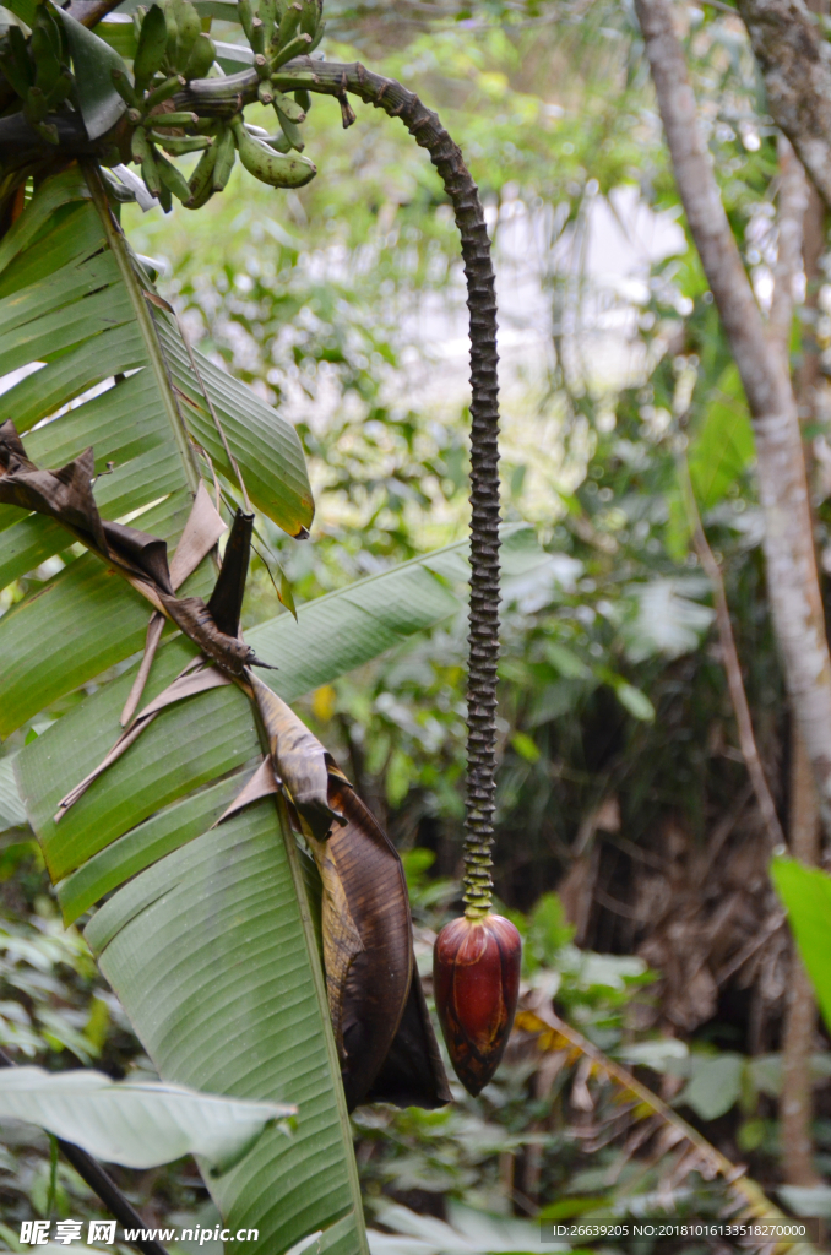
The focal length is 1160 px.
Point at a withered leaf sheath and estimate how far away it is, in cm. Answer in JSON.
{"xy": [356, 919], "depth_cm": 111.7}
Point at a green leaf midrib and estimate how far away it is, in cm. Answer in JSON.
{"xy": [144, 324], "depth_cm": 138.3}
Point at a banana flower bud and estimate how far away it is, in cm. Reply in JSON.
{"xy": [477, 993], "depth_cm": 117.5}
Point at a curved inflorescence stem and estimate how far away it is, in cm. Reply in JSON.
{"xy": [478, 409], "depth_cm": 120.3}
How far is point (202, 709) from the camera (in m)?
1.250
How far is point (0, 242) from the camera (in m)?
1.371
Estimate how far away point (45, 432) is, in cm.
133.1
